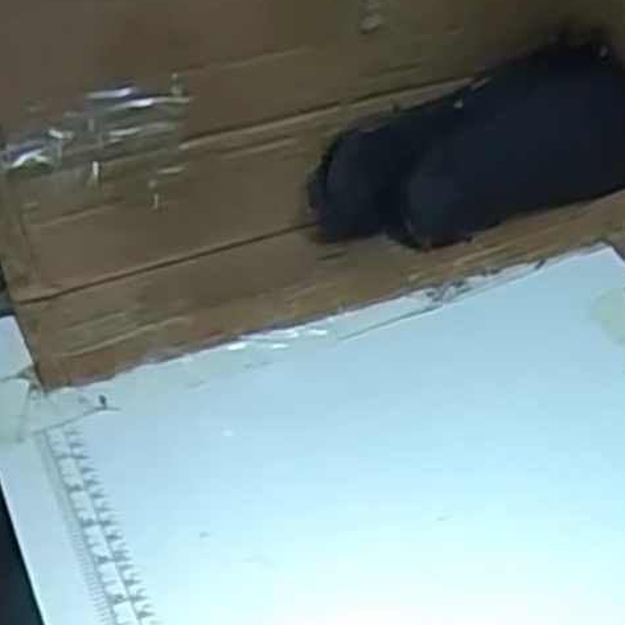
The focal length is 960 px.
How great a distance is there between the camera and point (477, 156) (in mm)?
712

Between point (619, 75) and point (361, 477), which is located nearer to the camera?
point (361, 477)

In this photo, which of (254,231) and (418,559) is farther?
(254,231)

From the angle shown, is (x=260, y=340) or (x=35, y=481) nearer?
(x=35, y=481)

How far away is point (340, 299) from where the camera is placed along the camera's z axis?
2.102 ft

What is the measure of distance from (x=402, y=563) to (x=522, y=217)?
0.887 feet

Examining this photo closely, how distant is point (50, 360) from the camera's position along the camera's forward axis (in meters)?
0.592

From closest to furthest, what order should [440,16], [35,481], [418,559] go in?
1. [35,481]
2. [418,559]
3. [440,16]

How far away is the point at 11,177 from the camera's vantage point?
0.610 m

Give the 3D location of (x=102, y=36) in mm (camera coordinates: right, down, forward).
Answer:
(-139, -183, 638)

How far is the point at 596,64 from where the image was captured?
717mm

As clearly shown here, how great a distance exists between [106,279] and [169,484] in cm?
15.5

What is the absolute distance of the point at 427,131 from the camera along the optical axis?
0.693 meters

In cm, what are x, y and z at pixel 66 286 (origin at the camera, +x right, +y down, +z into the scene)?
(-16.7, -1.8, 64.5)

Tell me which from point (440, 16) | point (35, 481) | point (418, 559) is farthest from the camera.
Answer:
point (440, 16)

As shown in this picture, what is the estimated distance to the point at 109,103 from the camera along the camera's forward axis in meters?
0.616

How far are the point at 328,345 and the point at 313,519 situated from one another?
0.111 metres

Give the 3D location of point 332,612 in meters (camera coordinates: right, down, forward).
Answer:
(0.012, 0.188, 0.595)

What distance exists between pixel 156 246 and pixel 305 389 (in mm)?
149

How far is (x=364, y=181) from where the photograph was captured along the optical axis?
2.223 ft

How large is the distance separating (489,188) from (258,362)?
9.25 inches

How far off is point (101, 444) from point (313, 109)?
0.910ft

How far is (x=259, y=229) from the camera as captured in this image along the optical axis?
69.3 cm
